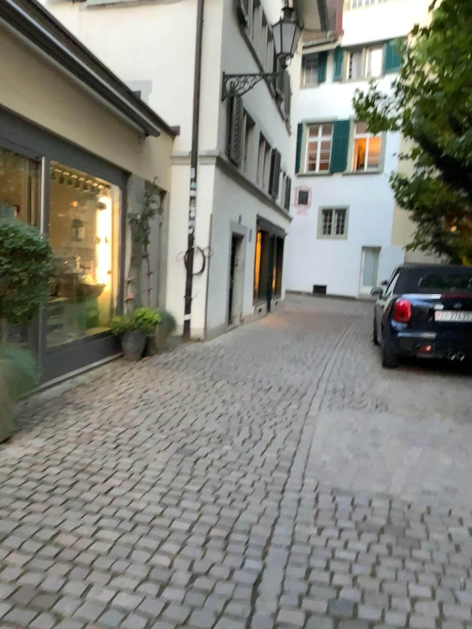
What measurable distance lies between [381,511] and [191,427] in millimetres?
1611

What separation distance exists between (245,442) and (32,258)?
1.93m

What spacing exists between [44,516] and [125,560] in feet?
1.83

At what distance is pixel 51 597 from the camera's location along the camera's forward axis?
195 cm

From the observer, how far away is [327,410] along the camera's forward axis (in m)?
4.62

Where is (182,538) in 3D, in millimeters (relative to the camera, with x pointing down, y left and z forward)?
(1057, 244, 2410)

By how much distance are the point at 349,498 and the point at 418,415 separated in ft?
6.12

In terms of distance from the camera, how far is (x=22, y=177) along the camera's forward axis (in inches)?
174

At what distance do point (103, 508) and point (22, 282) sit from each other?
166 cm

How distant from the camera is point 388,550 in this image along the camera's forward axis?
240 centimetres

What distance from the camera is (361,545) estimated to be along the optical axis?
244cm

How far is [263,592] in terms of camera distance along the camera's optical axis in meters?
2.07

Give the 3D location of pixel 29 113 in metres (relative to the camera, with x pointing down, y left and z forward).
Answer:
(-1.59, 1.68, 4.28)

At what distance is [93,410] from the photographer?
4.20 meters

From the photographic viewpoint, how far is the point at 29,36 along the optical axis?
13.2 ft

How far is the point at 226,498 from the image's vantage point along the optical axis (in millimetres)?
2842

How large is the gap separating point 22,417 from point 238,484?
179 centimetres

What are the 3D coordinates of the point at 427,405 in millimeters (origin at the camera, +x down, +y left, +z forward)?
(898, -1768, 4824)
